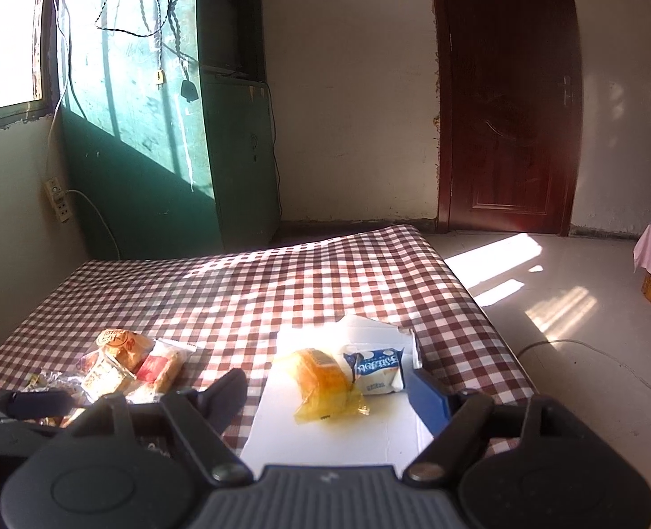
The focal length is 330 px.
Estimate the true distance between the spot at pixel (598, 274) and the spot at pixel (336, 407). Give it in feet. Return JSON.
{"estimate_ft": 5.7}
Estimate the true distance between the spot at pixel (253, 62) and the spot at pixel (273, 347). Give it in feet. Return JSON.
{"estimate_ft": 4.7}
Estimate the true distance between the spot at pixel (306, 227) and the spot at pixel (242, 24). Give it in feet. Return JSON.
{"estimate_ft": 3.6}
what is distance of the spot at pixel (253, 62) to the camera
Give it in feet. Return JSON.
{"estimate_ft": 4.4}
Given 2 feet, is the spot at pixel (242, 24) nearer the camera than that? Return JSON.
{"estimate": false}
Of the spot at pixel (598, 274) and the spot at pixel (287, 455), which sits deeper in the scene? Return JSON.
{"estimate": "spot at pixel (598, 274)"}
